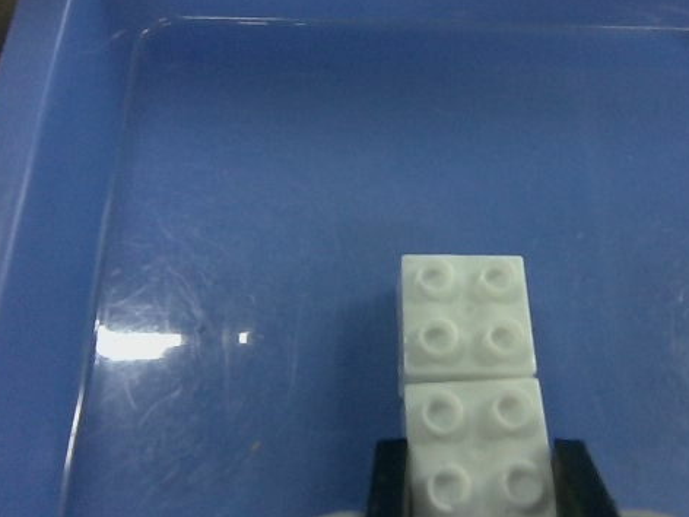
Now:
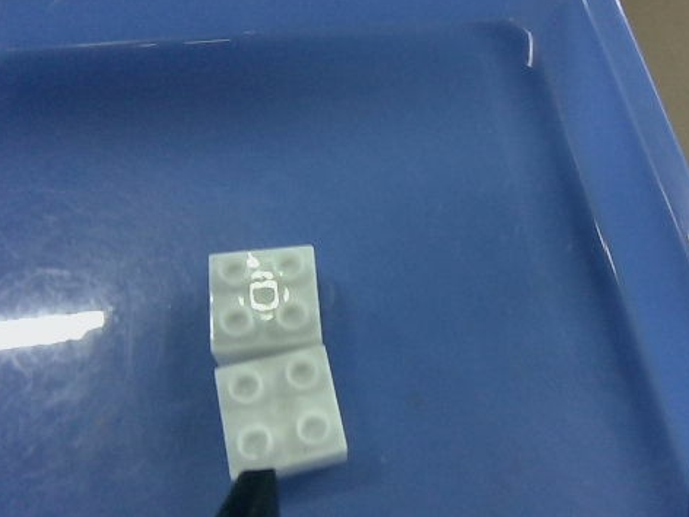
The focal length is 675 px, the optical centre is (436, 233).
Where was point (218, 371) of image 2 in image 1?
[413, 397]
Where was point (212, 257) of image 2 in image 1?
[406, 258]
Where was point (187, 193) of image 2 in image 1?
[362, 187]
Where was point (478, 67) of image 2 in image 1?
[683, 79]
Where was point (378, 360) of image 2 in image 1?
[585, 404]
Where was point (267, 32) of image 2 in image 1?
[451, 22]
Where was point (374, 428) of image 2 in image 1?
hidden
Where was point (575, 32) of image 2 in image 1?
out of view
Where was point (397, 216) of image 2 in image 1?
[601, 236]
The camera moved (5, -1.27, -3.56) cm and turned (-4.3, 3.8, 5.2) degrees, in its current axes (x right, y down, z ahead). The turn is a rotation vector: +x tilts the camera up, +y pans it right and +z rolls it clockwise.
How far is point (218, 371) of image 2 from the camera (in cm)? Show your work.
In image 1: (413, 397)
Lens distortion: small
Corrected for the turn = (413, 397) rotated by (4.3, -3.8, -5.2) degrees = (381, 348)
Disparity in x = 381 − 218 = 163 px
Pixels from centre = 381 − 436 = -55 px
Depth = (focal length × move right − pixels from centre × move ahead) ÷ disparity = (675 × 5 − (-55) × (-3.56)) ÷ 163 = (3375 − 195.8) ÷ 163 = 3179.2 ÷ 163 = 19.5 cm
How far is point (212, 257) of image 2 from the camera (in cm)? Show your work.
In image 1: (406, 258)
Lens distortion: small
Corrected for the turn = (406, 258) rotated by (4.3, -3.8, -5.2) degrees = (361, 212)
Disparity in x = 361 − 212 = 149 px
Pixels from centre = 361 − 436 = -75 px
Depth = (focal length × move right − pixels from centre × move ahead) ÷ disparity = (675 × 5 − (-75) × (-3.56)) ÷ 149 = (3375 − 267) ÷ 149 = 3108 ÷ 149 = 20.9 cm
